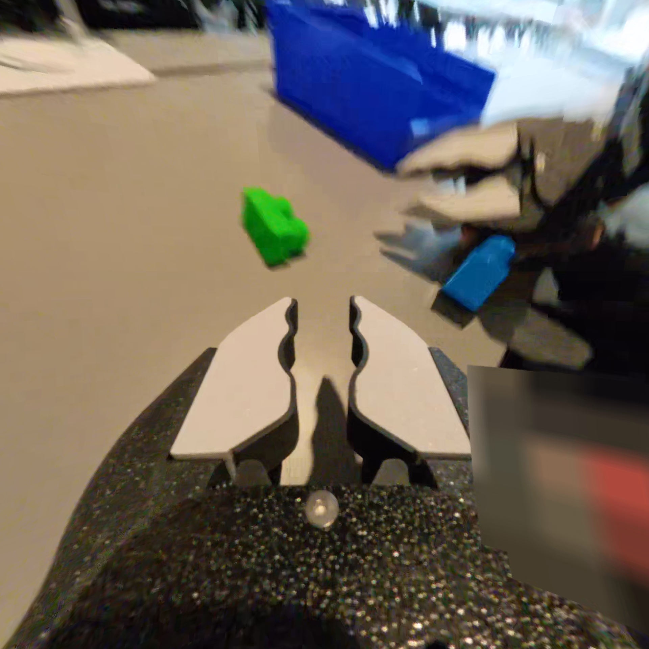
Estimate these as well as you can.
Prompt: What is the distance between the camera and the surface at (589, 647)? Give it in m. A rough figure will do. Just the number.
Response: 0.04

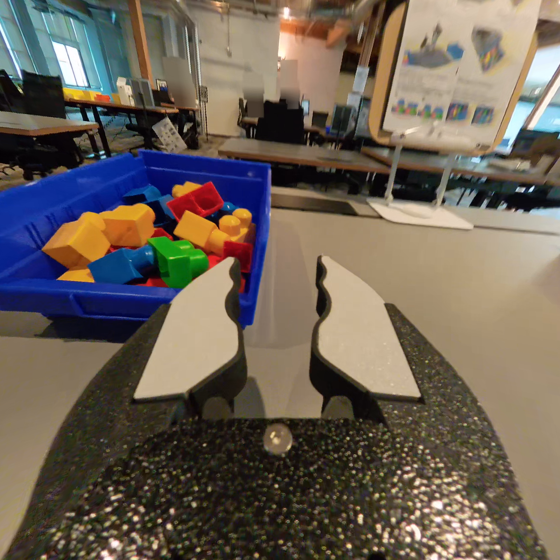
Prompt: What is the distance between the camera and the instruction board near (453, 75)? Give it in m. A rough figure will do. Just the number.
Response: 0.50

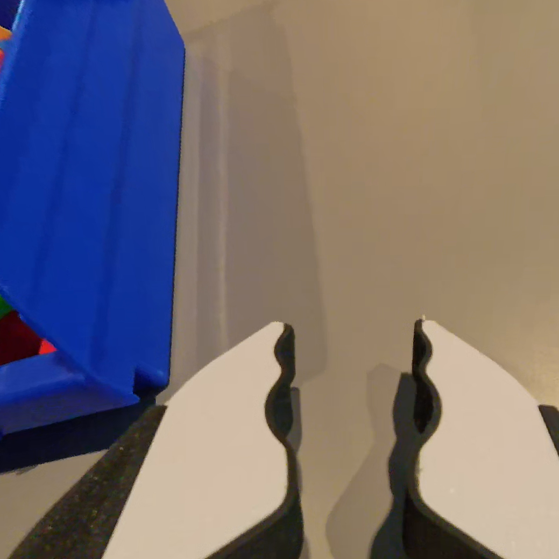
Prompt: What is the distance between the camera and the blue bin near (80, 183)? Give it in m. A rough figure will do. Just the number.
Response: 0.18

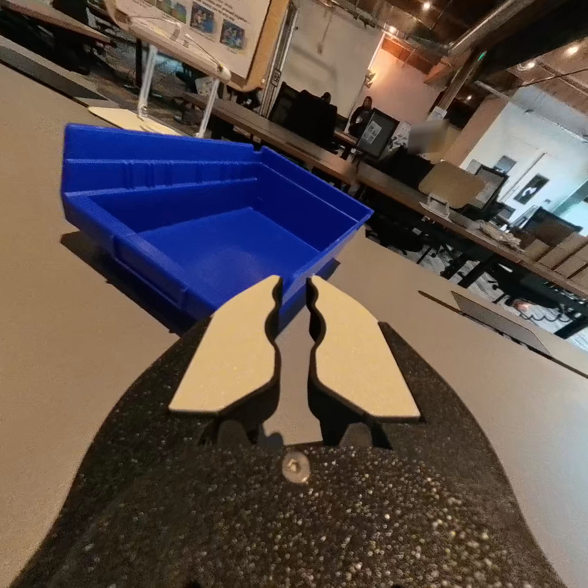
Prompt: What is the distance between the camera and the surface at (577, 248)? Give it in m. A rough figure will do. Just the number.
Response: 1.78

